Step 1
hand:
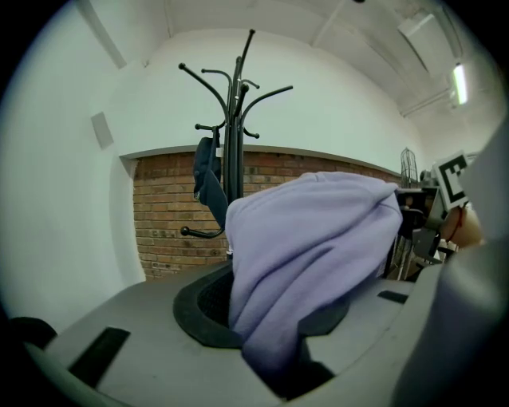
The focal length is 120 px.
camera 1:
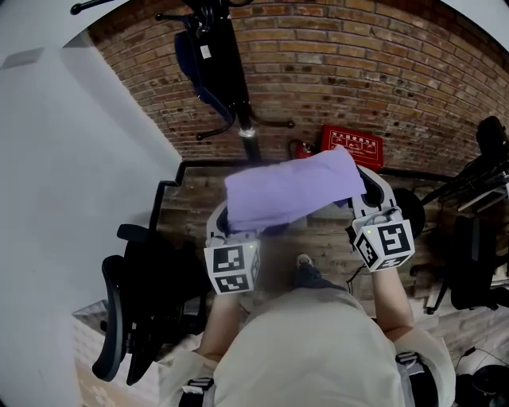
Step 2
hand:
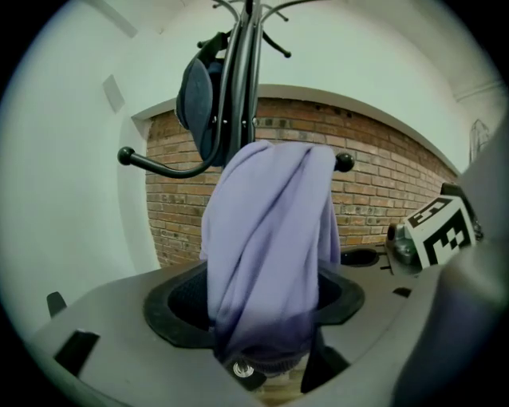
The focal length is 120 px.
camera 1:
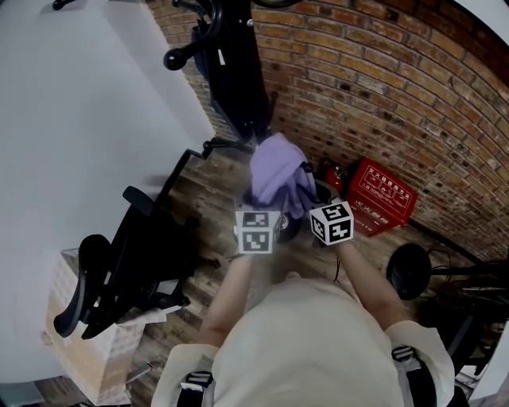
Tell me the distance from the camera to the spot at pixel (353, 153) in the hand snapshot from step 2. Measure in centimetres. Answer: 49.1 centimeters
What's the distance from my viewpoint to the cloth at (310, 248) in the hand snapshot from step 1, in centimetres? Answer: 7.2 centimeters
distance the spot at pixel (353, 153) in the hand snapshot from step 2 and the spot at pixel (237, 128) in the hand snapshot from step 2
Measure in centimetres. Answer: 66.0 centimeters
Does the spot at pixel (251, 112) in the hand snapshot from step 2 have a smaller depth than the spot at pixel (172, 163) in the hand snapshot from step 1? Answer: Yes
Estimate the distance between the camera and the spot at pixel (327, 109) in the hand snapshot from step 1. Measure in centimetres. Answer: 68.4 centimeters
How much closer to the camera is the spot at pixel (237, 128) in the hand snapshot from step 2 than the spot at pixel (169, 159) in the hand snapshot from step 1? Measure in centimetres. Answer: 54.7 centimeters
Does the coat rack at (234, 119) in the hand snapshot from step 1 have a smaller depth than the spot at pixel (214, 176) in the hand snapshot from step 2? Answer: Yes
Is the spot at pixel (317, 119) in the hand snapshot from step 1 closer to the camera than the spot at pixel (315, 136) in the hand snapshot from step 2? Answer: No
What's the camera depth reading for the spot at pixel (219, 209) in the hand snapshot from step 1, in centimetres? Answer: 29.0 centimeters
